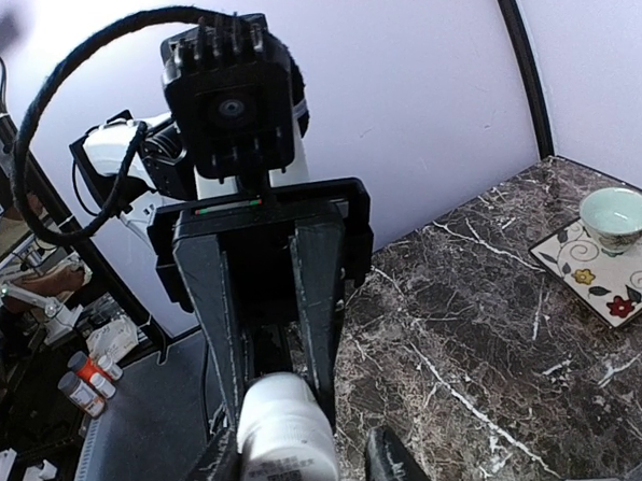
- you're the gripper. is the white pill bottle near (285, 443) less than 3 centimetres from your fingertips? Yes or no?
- Yes
